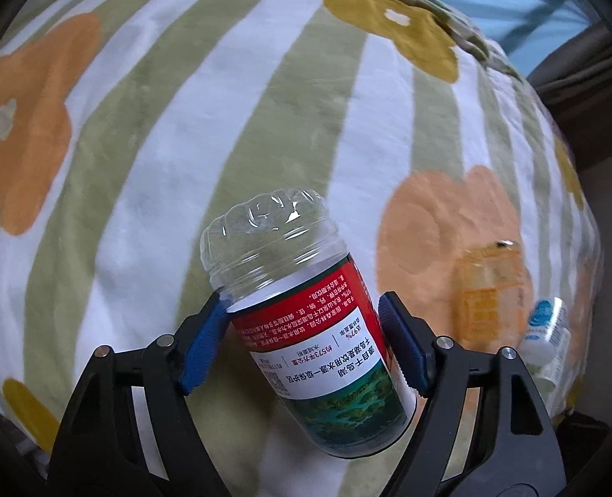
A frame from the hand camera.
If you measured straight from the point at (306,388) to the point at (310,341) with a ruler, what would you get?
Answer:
21 mm
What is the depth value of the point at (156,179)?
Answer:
132 mm
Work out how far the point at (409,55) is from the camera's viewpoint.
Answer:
219 mm
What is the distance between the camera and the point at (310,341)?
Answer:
77 mm
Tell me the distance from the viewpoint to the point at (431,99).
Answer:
215 mm
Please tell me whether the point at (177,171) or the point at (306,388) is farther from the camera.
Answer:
the point at (177,171)
